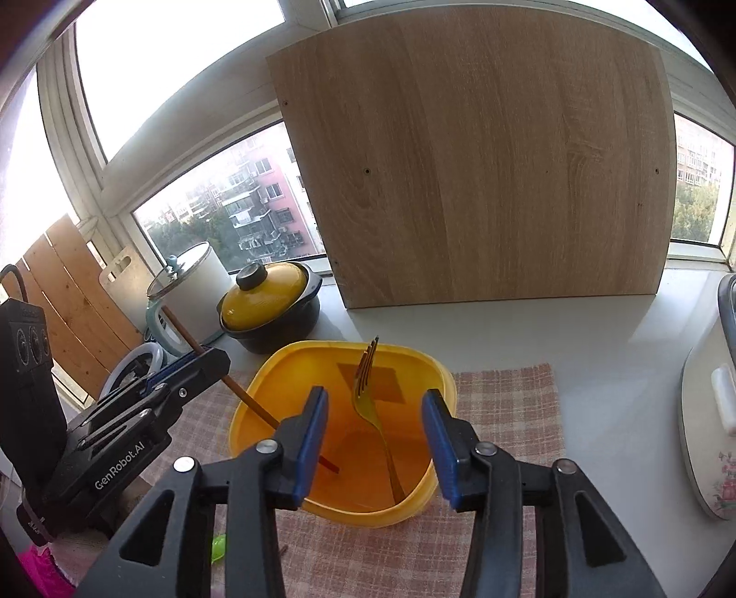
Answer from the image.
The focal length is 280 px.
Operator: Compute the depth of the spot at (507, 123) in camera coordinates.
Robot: It's about 0.238 m away.
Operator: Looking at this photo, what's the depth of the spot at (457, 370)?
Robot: Its depth is about 0.328 m.
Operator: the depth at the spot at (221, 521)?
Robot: Roughly 0.244 m from the viewpoint.
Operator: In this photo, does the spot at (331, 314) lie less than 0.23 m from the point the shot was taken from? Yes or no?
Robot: no
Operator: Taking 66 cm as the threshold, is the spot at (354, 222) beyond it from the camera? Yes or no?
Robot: no
